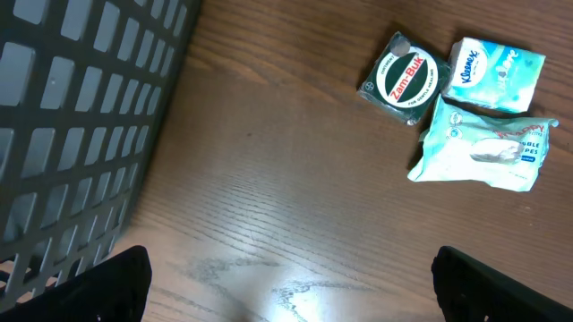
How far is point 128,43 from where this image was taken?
182 mm

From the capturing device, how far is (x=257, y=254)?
0.315 metres

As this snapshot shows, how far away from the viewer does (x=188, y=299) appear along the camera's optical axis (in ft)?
1.063

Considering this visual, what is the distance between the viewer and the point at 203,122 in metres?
0.305

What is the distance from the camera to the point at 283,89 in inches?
11.73

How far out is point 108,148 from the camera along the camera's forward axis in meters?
0.206

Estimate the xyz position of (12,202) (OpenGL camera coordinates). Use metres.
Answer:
(-0.133, -0.020, -0.138)

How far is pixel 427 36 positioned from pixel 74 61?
0.292 metres

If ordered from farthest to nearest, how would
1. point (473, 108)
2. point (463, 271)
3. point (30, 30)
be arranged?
point (473, 108), point (30, 30), point (463, 271)

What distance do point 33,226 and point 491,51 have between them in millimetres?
363

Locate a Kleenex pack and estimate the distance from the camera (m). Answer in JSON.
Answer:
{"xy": [498, 73], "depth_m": 0.257}

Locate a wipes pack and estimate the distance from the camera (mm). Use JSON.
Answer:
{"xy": [483, 148], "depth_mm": 258}

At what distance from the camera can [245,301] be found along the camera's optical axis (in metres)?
0.320

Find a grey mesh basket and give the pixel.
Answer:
(81, 116)

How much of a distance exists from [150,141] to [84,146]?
107mm

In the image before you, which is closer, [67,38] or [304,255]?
[67,38]

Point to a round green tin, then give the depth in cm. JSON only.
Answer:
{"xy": [406, 79], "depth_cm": 26.8}

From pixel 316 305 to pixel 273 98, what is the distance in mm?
227

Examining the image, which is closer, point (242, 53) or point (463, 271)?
point (463, 271)

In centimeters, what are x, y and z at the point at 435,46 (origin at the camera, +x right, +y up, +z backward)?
(14.5, 11.5, -28.6)

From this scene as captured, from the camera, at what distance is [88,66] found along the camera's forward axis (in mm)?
155
